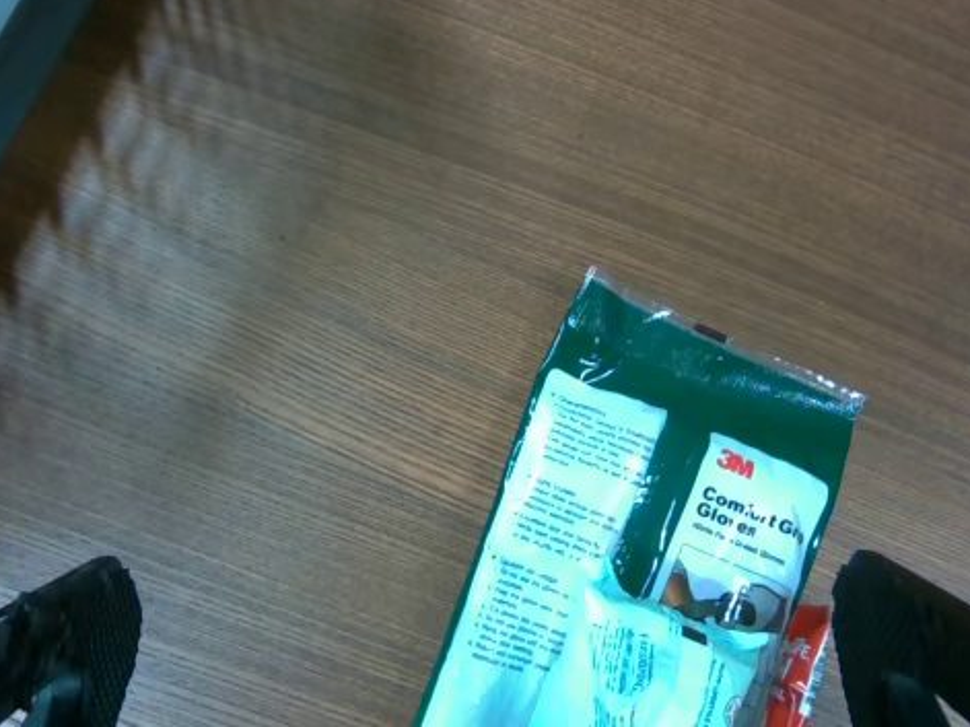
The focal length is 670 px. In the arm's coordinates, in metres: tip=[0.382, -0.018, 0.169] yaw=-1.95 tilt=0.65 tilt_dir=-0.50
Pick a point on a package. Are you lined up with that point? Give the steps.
Package: pixel (676, 468)
Going straight down, the gripper lands at: (445, 525)
Error right in the picture ≈ 0.092 m
Error up in the picture ≈ 0.023 m
Picture right, in the arm's axes = (cos(yaw), sin(yaw)) = (cos(-1.95), sin(-1.95)) = (-0.370, -0.929)
Picture up, in the arm's axes = (-sin(yaw), cos(yaw)) = (0.929, -0.370)
Move = error right · picture right + error up · picture up = 0.092 · (-0.370, -0.929) + 0.023 · (0.929, -0.370) = (-0.013, -0.094) m
New position = tip + move = (0.382, -0.018) + (-0.013, -0.094) = (0.369, -0.112) m
Distance to move = √((-0.013)² + (-0.094)²) = 0.095 m
Lined up (within 0.02 m)? 0.095 ≥ 0.02, so no
